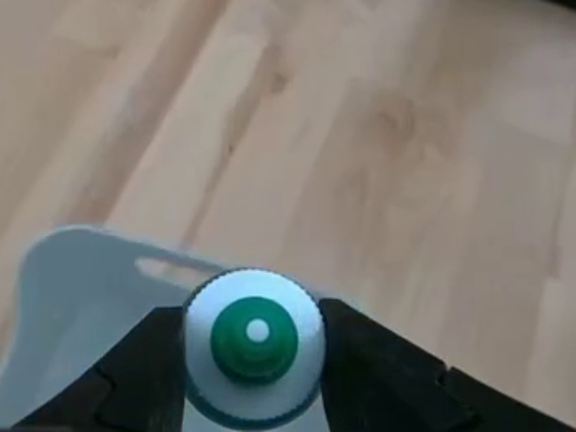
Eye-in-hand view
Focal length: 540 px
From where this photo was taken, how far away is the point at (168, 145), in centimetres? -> 30.8
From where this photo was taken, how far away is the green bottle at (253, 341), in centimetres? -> 8.9
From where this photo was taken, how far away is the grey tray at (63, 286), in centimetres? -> 21.2
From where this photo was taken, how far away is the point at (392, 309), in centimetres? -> 29.5
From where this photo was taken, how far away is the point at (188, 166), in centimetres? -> 30.5
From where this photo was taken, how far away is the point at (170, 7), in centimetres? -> 35.0
